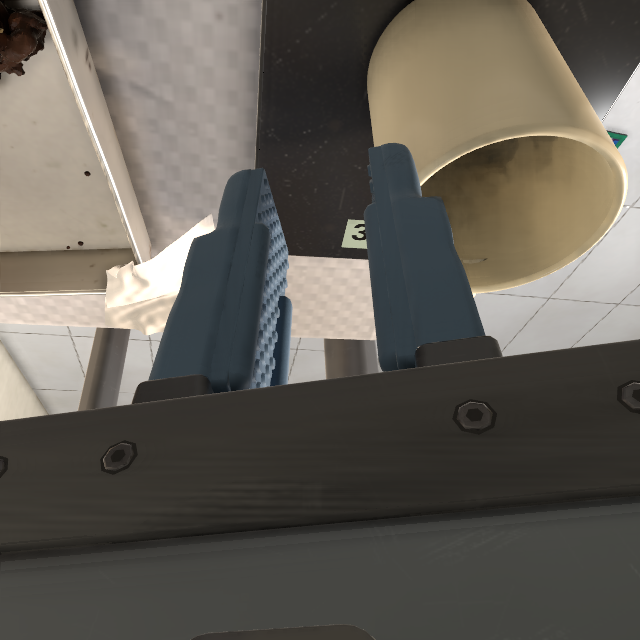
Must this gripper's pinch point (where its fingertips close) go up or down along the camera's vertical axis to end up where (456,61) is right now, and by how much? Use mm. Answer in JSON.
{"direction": "up", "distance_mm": 53}

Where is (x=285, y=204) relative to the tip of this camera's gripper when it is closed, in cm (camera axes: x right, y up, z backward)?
(-2.1, 3.2, -15.3)

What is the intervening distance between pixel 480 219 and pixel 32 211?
254 millimetres

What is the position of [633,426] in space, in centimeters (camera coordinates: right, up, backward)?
(3.3, -1.1, -5.7)

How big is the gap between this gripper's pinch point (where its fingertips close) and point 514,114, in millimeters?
62

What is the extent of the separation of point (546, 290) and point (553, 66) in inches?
64.53

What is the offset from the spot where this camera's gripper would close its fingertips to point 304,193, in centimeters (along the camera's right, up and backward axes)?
(-1.0, 3.7, -14.7)

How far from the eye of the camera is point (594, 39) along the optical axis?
0.23m

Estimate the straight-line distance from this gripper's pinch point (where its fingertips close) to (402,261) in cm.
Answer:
5.6

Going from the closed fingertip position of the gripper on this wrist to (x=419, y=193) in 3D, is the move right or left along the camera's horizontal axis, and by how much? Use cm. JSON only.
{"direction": "right", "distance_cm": 2.1}

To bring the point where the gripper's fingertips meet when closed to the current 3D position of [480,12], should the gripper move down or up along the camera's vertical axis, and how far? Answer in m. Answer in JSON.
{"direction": "up", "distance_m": 0.077}

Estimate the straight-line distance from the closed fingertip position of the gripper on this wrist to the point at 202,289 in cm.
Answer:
5.7

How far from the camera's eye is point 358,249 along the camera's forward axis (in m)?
0.34

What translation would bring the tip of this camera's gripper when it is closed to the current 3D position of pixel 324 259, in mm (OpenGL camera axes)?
(2, 9, -221)

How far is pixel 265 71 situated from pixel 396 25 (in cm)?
6.0

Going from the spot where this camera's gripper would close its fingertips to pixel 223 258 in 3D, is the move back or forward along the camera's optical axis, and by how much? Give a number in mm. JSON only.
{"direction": "back", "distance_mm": 38}

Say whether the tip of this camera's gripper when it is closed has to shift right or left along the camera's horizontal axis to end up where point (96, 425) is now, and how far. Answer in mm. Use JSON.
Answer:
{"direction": "left", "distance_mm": 31}

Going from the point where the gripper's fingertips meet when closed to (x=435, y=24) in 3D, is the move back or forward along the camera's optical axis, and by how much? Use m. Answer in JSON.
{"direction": "forward", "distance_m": 0.046}

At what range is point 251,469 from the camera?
0.06 m

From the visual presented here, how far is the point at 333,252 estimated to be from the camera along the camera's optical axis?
0.34 m
